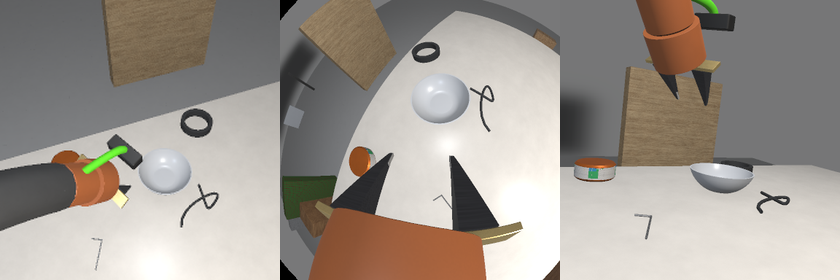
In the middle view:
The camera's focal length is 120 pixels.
Quick one: depth of the bowl at pixel <440, 99>? Report lengths in millimeters.
Answer: approximately 321 mm
What's the z-distance of the can at pixel <361, 160> from the camera? Report lengths in millimeters.
Answer: approximately 312 mm
What's the range from the camera to pixel <425, 187>? Report lengths in millimeters.
Answer: approximately 294 mm
